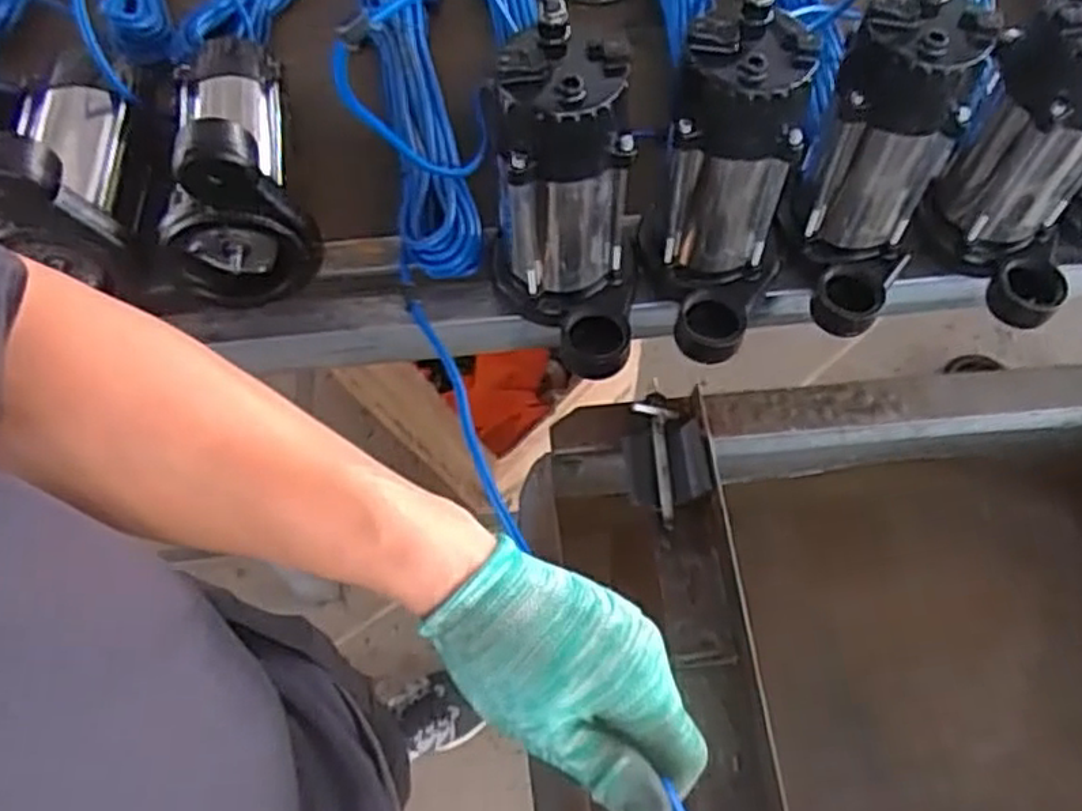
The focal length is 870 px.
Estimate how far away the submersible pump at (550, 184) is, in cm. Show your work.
Endpoints: (557, 0), (569, 369)
True span ≈ 27.6 cm
Span in pixels = √((569 - 557)² + (369 - 0)²) = 369 px
Distance = focal length · true span / span in pixels = 870 · 27.6 / 369 = 65.1 cm
